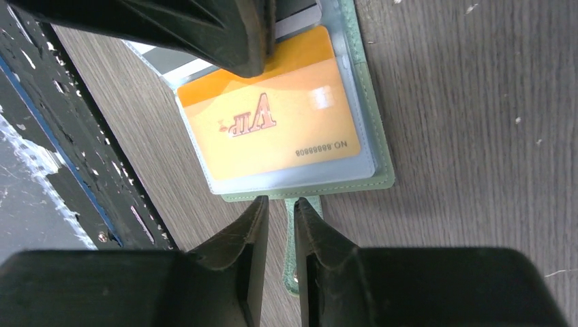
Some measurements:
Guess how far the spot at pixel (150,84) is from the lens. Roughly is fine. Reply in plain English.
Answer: The camera sees the spot at pixel (150,84) at a depth of 17 centimeters.
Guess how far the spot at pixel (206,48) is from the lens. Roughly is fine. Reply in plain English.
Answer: The camera sees the spot at pixel (206,48) at a depth of 10 centimeters.
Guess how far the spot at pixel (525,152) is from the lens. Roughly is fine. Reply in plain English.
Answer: The camera sees the spot at pixel (525,152) at a depth of 11 centimeters.
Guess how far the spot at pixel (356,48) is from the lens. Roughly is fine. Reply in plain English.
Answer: The camera sees the spot at pixel (356,48) at a depth of 11 centimeters.
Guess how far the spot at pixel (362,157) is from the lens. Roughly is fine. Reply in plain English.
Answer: The camera sees the spot at pixel (362,157) at a depth of 13 centimeters.
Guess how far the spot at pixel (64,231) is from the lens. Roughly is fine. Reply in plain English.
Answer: The camera sees the spot at pixel (64,231) at a depth of 31 centimeters.
